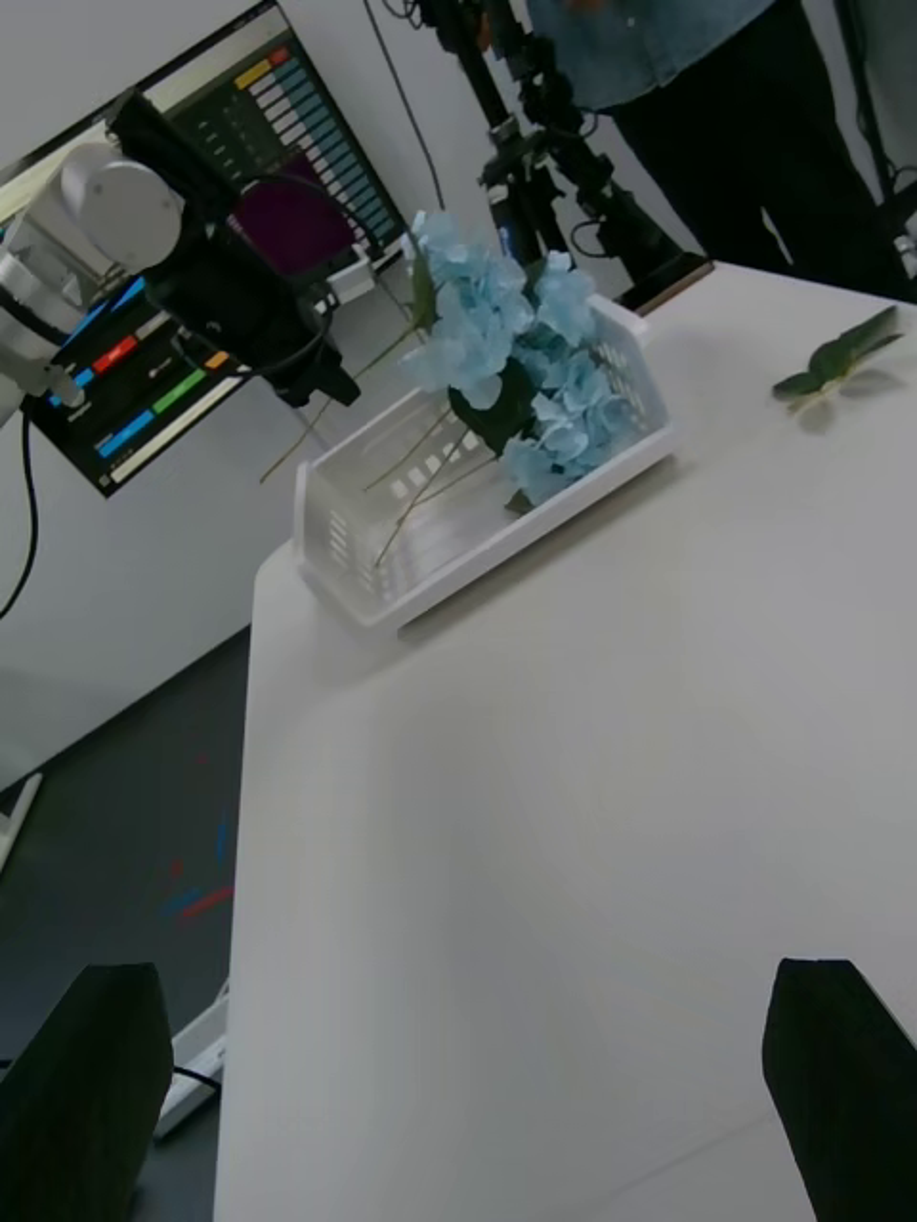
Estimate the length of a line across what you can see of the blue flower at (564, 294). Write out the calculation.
Physical size ~ 7.5 cm
Edge pixels: (562, 254), (567, 340)
Size in the image = sqrt((567 - 562)**2 + (340 - 254)**2) = 86 px
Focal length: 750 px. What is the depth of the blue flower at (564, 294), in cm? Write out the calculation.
Depth = focal length * physical size / size in the image = 750 * 7.5 / 86 = 65.4 cm
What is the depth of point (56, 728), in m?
2.940
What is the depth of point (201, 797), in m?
2.223
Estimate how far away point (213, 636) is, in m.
2.864
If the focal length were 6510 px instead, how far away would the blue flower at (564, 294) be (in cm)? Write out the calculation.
Depth = focal length * physical size / size in the image = 6510 * 7.5 / 86 = 567.7 cm
